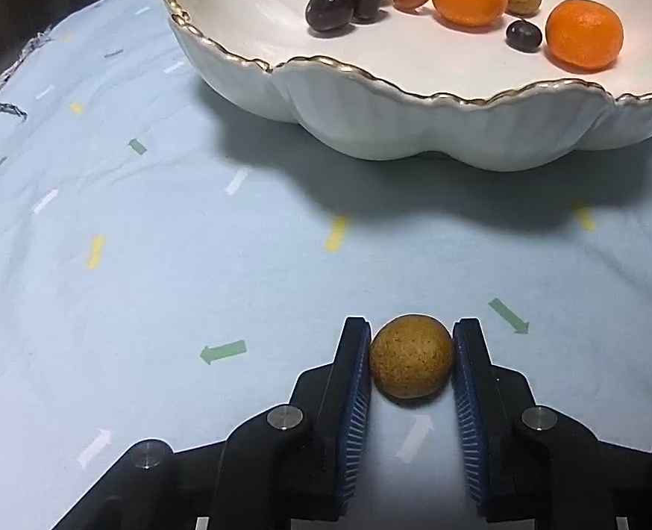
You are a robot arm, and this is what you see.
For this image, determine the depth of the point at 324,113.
The camera is separated from the point at 324,113 by 124 mm.
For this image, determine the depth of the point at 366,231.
The camera is separated from the point at 366,231 by 161 mm.
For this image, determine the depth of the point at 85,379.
The camera is separated from the point at 85,379 by 134 mm.
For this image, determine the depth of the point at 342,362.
The camera is separated from the point at 342,362 by 103 mm.
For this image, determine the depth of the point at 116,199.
The camera is separated from the point at 116,199 by 181 mm.
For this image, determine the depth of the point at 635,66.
The camera is separated from the point at 635,66 by 183 mm.
